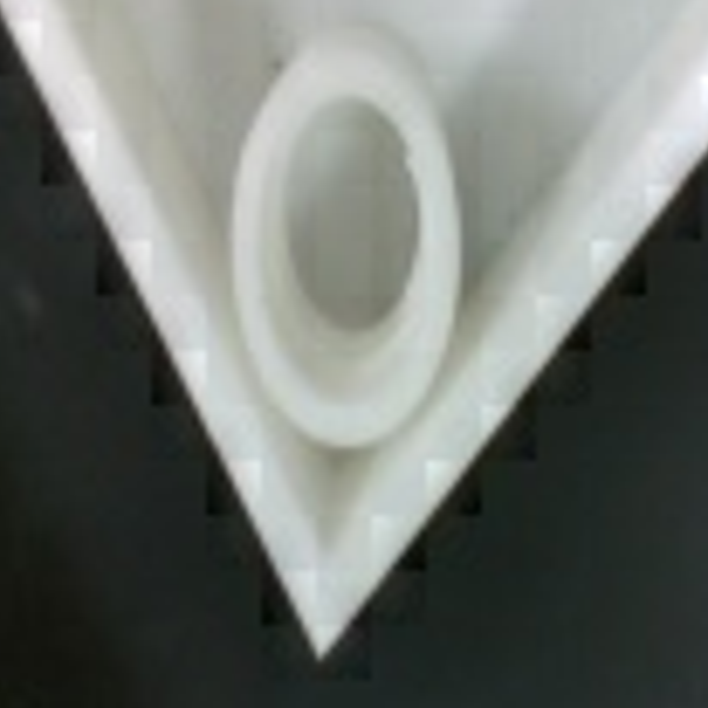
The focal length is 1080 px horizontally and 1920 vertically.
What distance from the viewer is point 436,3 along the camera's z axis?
0.550ft

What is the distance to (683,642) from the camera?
0.182m

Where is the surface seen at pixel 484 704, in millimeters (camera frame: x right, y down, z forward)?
(23, 34, 186)

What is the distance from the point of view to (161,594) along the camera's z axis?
0.186 meters

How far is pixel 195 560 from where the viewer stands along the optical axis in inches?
7.27

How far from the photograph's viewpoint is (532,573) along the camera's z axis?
0.182 m

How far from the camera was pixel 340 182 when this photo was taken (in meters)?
0.168

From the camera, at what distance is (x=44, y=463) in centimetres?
18.3

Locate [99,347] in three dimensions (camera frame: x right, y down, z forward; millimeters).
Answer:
(-41, -1, 180)

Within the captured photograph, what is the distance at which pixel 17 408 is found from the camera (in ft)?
0.597

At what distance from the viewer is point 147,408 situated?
18.1 cm

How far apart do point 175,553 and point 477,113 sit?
0.214 ft

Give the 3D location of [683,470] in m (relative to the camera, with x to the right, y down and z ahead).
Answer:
(0.055, 0.011, 0.178)
